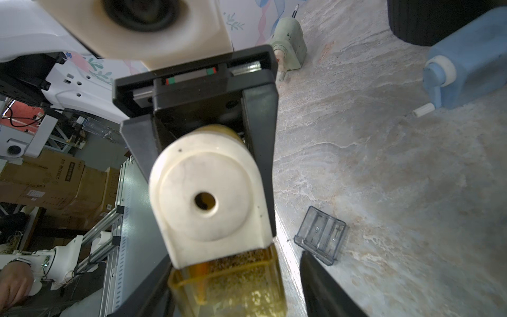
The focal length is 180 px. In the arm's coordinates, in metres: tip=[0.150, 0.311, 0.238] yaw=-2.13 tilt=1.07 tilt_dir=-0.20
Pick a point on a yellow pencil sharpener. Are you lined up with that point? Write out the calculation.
Yellow pencil sharpener: at (208, 197)
Where the gripper would land, going straight down: (243, 259)
Error right in the image ≈ 0.010 m (measured parallel to the ground, though from here the point appears left of the landing spot)
Error up in the image ≈ 0.020 m
Image right, in the arm's axes = (cos(yaw), sin(yaw)) = (cos(-2.13), sin(-2.13)) = (-0.531, -0.848)
Image up, in the arm's axes = (-sin(yaw), cos(yaw)) = (0.848, -0.531)
Move = error right · image right + error up · image up = 0.010 · (-0.531, -0.848) + 0.020 · (0.848, -0.531) = (0.012, -0.019) m
Goal = tip + move = (0.150, 0.311) + (0.012, -0.019) = (0.162, 0.292) m
Length of the move = √(0.012² + (-0.019)²) = 0.022 m
Lined up (within 0.02 m)? 0.022 ≥ 0.02, so no
